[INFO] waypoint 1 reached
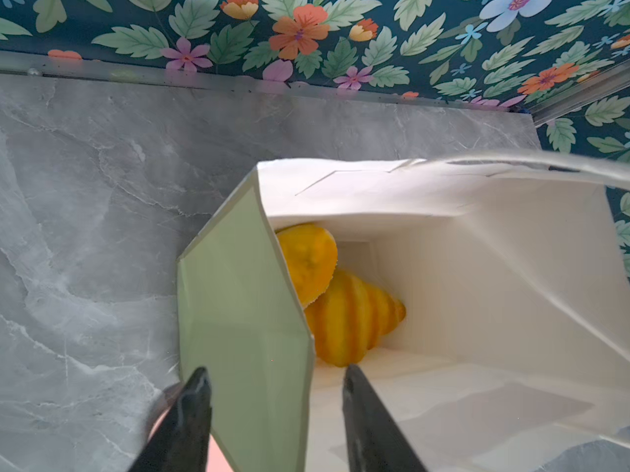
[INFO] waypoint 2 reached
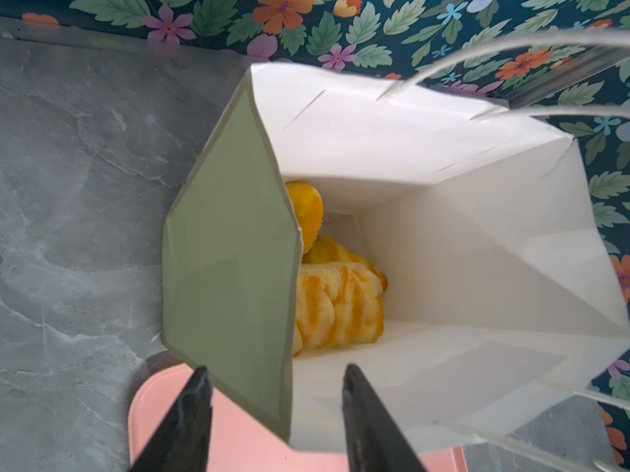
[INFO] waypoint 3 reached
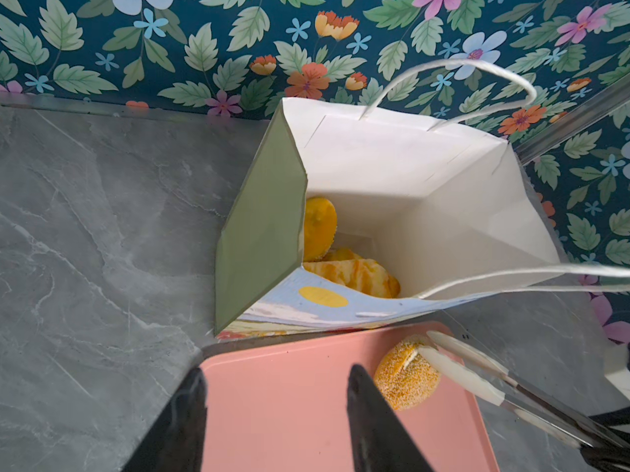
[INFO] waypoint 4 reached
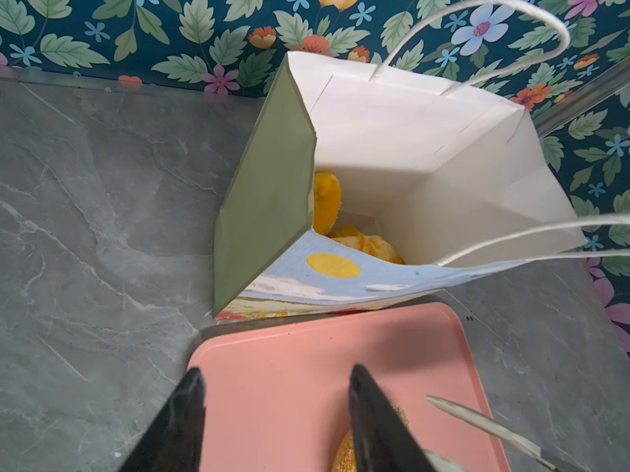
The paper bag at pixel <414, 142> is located 26.9 centimeters from the end effector's fingertips.
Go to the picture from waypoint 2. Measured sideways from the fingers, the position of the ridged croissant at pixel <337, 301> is 4.8 centimeters right.
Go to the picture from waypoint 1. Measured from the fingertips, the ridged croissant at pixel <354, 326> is 20.9 centimeters away.
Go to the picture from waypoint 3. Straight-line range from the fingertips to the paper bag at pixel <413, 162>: 26.8 centimeters.
